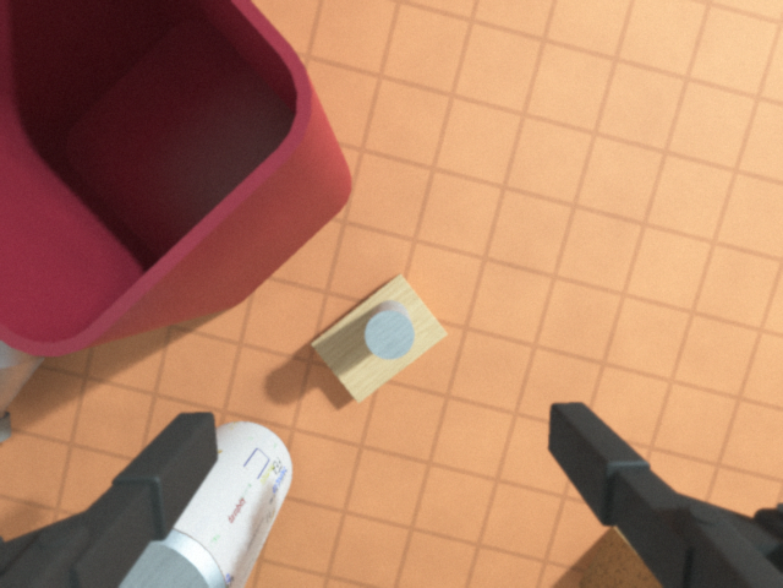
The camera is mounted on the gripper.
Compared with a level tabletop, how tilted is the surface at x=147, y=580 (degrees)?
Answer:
0
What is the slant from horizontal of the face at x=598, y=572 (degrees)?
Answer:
90
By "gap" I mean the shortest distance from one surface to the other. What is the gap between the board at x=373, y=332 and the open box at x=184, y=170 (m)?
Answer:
0.050
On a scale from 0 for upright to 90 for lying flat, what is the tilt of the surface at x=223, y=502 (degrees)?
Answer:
0
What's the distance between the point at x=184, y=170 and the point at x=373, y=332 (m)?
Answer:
0.169
